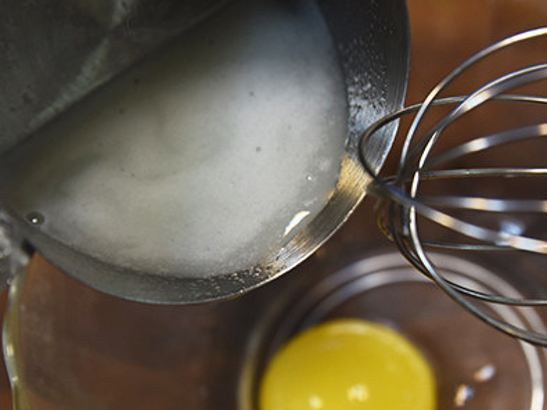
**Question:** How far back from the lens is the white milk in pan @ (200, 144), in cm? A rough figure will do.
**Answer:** 22 centimetres.

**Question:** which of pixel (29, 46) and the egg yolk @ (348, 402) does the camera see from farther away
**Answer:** The egg yolk @ (348, 402).

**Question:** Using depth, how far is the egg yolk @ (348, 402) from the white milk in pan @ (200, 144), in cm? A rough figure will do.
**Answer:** 8 centimetres.

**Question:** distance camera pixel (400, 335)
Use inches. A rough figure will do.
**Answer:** 11 inches.

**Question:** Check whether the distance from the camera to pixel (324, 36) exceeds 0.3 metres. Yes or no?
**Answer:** No.

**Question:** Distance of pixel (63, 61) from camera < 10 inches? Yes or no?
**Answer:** Yes.

